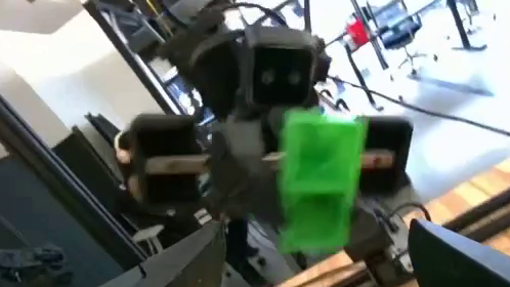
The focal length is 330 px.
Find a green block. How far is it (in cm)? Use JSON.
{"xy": [317, 176], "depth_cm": 14.8}
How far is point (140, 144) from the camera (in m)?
0.20
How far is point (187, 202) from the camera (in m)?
0.22
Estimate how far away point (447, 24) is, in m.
4.50
